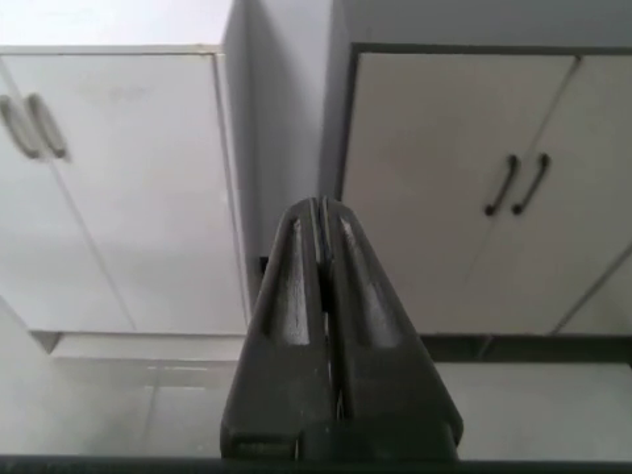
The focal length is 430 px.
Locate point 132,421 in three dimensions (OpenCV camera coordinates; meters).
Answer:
(-0.465, 0.468, 1.063)

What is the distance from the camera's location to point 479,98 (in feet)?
2.208

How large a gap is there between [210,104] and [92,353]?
86.4 cm

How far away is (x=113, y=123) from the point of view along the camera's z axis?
661 millimetres

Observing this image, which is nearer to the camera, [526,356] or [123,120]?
[123,120]

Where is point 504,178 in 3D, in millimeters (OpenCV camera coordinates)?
(346, -108, 819)

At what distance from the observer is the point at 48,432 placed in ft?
3.354

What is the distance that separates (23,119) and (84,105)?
0.355 feet

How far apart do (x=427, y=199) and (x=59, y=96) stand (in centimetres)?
65.1

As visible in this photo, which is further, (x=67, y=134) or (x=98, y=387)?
(x=98, y=387)

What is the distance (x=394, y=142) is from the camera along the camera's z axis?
725 millimetres

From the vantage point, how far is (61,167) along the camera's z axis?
2.393 ft

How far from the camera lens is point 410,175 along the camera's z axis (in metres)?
0.792

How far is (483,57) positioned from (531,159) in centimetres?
25.0

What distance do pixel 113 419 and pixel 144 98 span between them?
83.6cm

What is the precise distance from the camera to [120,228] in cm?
87.5

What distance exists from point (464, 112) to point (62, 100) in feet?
2.015

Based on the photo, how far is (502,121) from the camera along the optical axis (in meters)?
0.712

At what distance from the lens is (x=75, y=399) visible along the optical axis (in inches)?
42.22

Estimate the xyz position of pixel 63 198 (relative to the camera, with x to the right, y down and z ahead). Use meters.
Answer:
(-0.481, -0.074, 0.793)

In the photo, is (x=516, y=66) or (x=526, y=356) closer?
(x=516, y=66)
